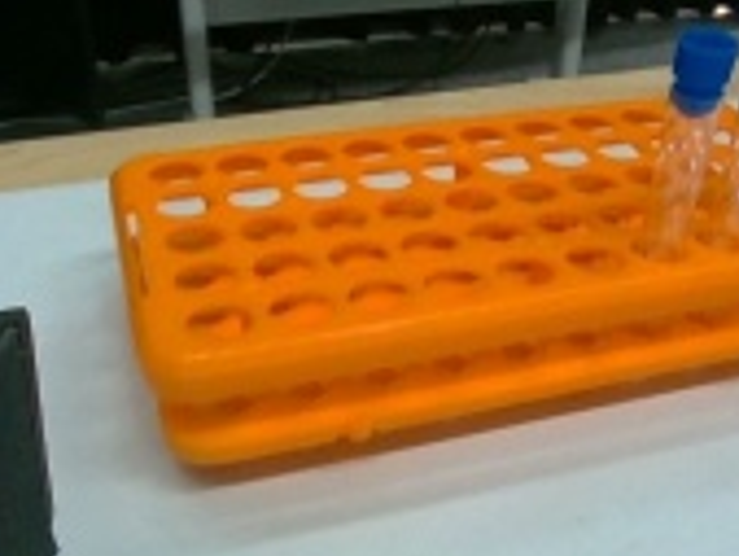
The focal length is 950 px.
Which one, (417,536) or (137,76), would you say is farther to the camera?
(137,76)

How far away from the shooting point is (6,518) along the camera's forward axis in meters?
0.08

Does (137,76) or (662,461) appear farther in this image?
(137,76)

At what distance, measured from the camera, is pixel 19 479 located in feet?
0.27

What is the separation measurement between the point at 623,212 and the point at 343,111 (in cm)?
25.9

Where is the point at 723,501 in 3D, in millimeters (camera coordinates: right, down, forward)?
(102, 64, 266)

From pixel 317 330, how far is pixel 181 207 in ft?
0.30

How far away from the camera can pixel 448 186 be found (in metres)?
0.33

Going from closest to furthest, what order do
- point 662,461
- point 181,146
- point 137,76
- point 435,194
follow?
point 662,461 → point 435,194 → point 181,146 → point 137,76

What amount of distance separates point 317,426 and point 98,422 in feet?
0.25

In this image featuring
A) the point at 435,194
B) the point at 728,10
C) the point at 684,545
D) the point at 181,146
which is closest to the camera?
the point at 684,545

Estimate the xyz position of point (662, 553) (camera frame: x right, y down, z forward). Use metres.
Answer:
(0.079, 0.074, 0.250)

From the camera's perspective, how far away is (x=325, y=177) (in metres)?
0.33

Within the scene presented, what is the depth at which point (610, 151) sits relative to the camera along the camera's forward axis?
35.4 cm

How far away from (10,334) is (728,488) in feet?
0.78

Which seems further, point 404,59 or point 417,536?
point 404,59

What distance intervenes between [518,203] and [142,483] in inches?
5.79

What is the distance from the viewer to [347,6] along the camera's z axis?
182.6cm

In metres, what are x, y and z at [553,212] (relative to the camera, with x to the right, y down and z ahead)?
(0.061, -0.021, 0.310)

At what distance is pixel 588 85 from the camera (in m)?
0.58

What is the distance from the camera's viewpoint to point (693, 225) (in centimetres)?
28.9

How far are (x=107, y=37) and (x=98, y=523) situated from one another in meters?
2.10

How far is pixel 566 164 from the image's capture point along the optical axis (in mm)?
344
